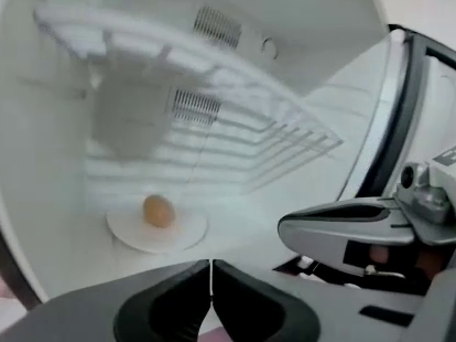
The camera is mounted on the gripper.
**Would the brown egg near <157, 211> make it through a 2cm-wide passage? Reply YES or NO.**
NO.

**Give me the range from the camera to the brown egg near <157, 211>. Reply in plain English.**
The distance from the camera to the brown egg near <157, 211> is 22.8cm.

**For this image, determine the depth of the white plate near <135, 233>. Reply in plain English.**
The photo places the white plate near <135, 233> at a depth of 21.5cm.

**Let me check the distance from the brown egg near <157, 211> to the white plate near <135, 233>. Reply in plain English.**
From the brown egg near <157, 211> to the white plate near <135, 233> it is 4.4cm.

